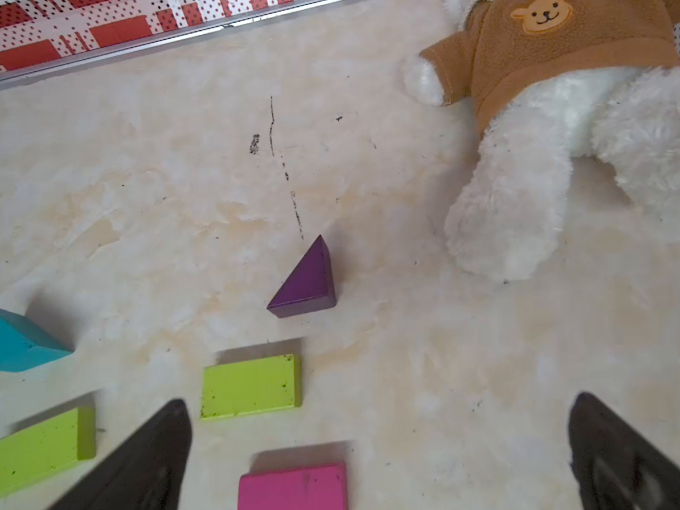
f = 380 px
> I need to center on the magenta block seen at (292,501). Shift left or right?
For the magenta block seen at (292,501), it's left.
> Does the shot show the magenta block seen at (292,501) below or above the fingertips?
In the shot, the magenta block seen at (292,501) is below the fingertips.
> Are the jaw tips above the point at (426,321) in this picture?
No.
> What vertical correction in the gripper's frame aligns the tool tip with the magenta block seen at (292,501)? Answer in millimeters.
It's 142 millimeters down.
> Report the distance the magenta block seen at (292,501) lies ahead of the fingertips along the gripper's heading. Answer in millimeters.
About 59 millimeters, forward only.
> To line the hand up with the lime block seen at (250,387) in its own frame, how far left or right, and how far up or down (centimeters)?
Move 7.6 centimeters left and 11.4 centimeters down.
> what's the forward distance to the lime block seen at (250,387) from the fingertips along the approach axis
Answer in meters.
0.104 meters forward.
